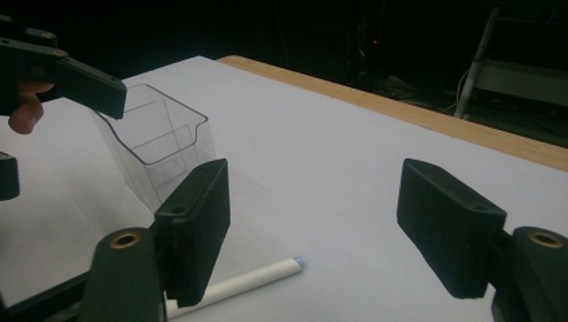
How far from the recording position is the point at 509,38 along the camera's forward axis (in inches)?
61.22

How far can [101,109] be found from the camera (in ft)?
0.62

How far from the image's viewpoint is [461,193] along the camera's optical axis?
0.07 m

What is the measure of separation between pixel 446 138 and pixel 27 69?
0.43 m

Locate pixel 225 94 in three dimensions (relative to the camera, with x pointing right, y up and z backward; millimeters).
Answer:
(-107, 121, -536)

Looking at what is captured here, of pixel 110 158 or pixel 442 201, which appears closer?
pixel 442 201

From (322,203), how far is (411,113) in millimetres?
282

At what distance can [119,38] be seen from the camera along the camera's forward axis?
39.93 inches

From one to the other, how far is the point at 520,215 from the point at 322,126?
0.25 metres

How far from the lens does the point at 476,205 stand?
0.07m

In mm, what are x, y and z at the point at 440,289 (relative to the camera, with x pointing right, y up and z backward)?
(120, -99, -223)

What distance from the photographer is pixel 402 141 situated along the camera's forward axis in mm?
388

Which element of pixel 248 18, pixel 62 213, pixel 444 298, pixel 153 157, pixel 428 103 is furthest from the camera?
pixel 428 103

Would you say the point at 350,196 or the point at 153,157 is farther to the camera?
the point at 350,196

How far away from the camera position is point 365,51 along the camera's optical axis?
2.07 m

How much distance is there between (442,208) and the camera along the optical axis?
0.08 m

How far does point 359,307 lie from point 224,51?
138.4 centimetres

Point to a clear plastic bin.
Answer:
(157,141)
